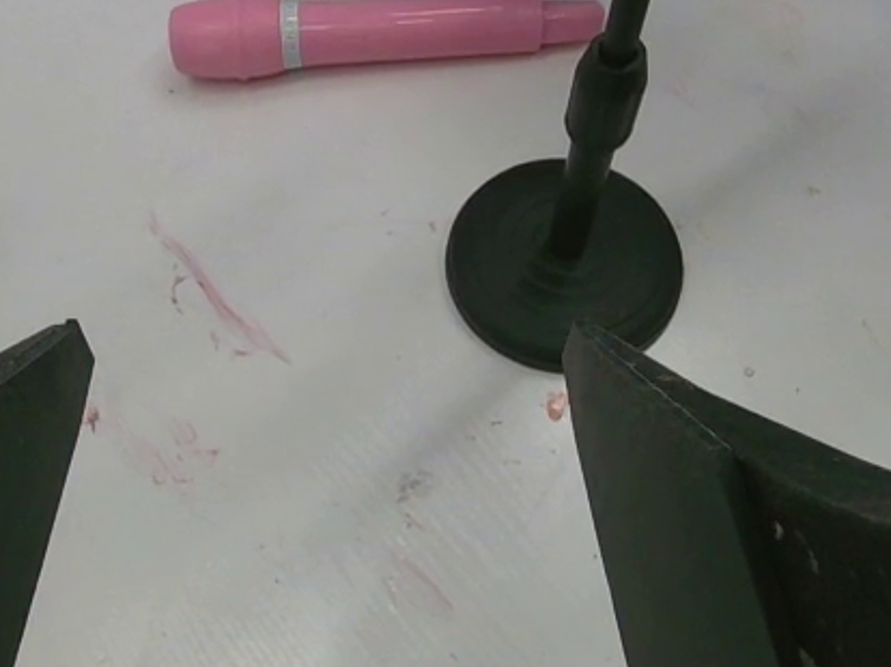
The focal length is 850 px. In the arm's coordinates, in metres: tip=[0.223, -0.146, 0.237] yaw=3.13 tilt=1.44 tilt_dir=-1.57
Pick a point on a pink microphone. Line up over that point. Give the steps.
Pink microphone: pixel (237, 37)
Going straight down, the gripper lands at: (393, 585)
Gap right in the picture ≈ -0.077 m
Gap up in the picture ≈ 0.275 m
Picture right, in the arm's axes = (cos(yaw), sin(yaw)) = (cos(3.13), sin(3.13)) = (-1.000, 0.012)
Picture up, in the arm's axes = (-sin(yaw), cos(yaw)) = (-0.012, -1.000)
Move = gap right × picture right + gap up × picture up = -0.077 × (-1.000, 0.012) + 0.275 × (-0.012, -1.000) = (0.074, -0.276) m
Goal = tip + move = (0.223, -0.146) + (0.074, -0.276) = (0.297, -0.422) m
Distance to move = √(0.074² + (-0.276)²) = 0.286 m
Already lined up (within 0.02 m)? 0.286 ≥ 0.02, so no
